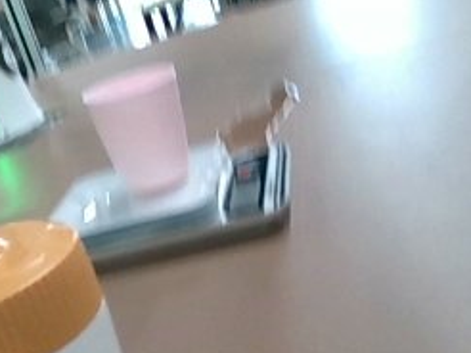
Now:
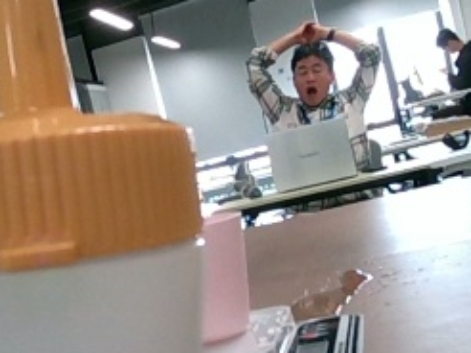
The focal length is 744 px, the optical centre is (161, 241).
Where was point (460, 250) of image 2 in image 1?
[378, 62]
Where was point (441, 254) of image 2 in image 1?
[361, 66]
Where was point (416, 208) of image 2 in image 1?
[340, 6]
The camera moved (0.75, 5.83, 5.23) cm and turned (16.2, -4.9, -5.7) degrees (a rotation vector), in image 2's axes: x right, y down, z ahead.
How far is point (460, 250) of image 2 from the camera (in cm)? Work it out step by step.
In image 1: (378, 62)
Lens distortion: small
Corrected for the turn = (378, 62) rotated by (-16.2, 4.9, 5.7) degrees = (450, 299)
Shift in y = 299 - 250 = 49 px
Pixels from centre = 299 - 241 = 58 px
Depth = (focal length · move down - pixels from centre · move ahead) / shift = (744 · 5.83 - 58 · 5.23) / 49 = (4337.52 - 303.34) / 49 = 4034.18 / 49 = 82.3 cm
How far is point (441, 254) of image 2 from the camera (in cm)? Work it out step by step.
In image 1: (361, 66)
Lens distortion: small
Corrected for the turn = (361, 66) rotated by (-16.2, 4.9, 5.7) degrees = (432, 301)
Shift in y = 301 - 254 = 47 px
Pixels from centre = 301 - 241 = 60 px
Depth = (focal length · move down - pixels from centre · move ahead) / shift = (744 · 5.83 - 60 · 5.23) / 47 = (4337.52 - 313.8) / 47 = 4023.72 / 47 = 85.6 cm
